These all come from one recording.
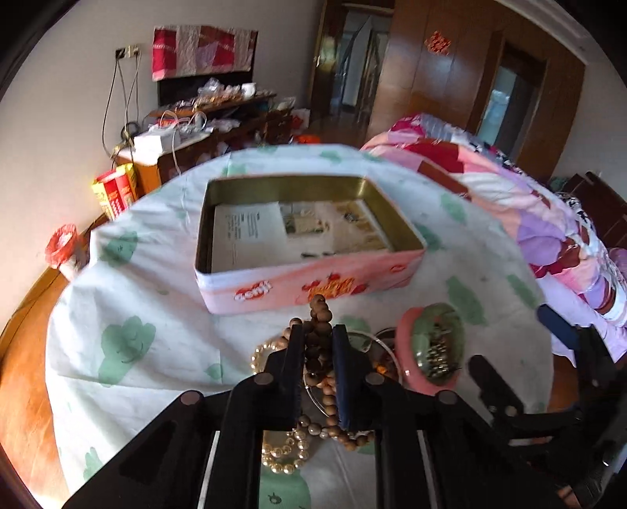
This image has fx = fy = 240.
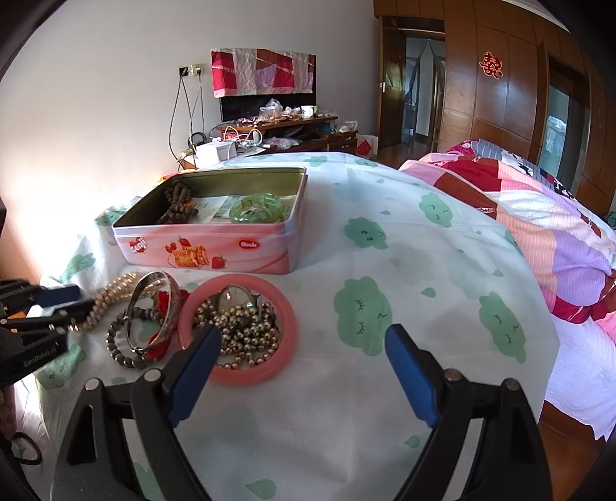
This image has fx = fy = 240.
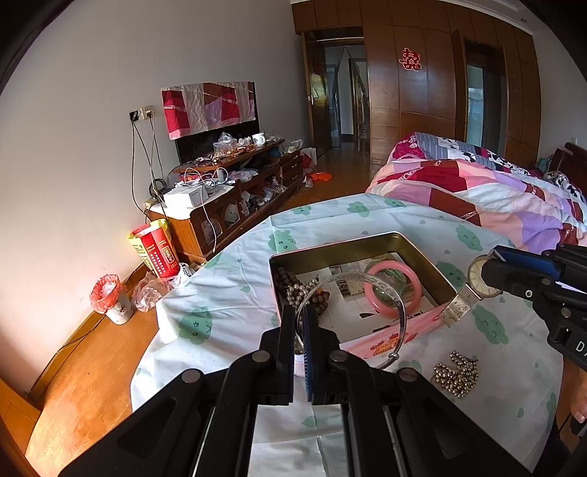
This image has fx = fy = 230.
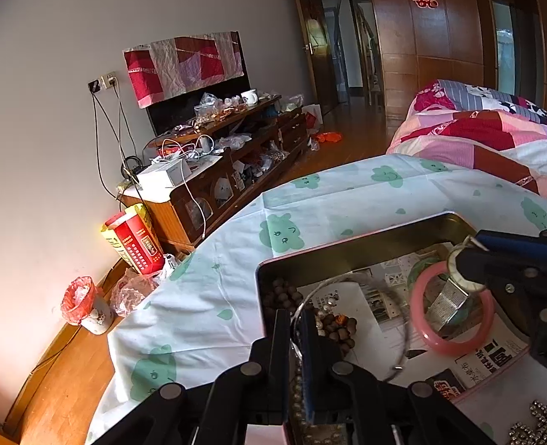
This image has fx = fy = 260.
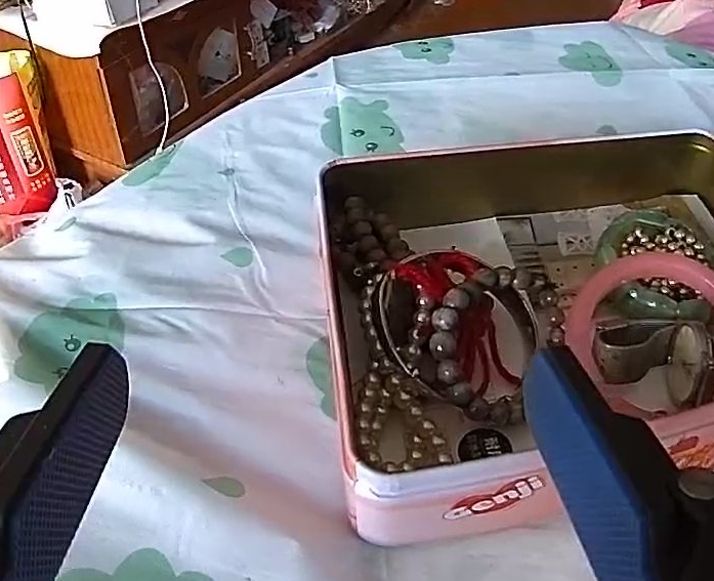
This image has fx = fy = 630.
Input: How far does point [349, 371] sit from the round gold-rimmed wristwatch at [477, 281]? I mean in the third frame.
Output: 11.9 cm
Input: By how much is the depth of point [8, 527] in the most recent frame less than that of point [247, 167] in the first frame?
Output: 27.8 cm
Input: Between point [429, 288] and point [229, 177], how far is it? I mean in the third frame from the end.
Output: 139.6 cm
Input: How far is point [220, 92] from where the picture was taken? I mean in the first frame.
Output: 107.8 cm
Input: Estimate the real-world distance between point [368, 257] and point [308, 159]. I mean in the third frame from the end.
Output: 259.5 cm
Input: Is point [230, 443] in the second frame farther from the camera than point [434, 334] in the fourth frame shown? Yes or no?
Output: No
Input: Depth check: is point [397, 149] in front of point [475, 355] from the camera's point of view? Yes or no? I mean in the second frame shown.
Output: No
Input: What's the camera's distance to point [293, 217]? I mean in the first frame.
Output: 28.0 cm
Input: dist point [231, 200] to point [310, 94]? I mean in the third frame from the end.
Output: 237.9 cm
